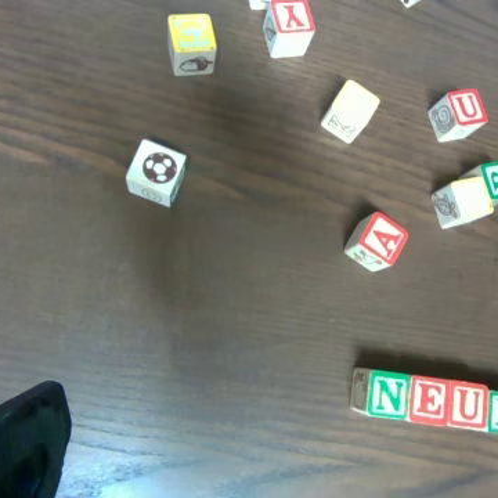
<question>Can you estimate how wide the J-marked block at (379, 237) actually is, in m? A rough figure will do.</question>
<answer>0.04 metres</answer>
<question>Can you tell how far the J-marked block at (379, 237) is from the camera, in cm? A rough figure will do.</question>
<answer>32 centimetres</answer>
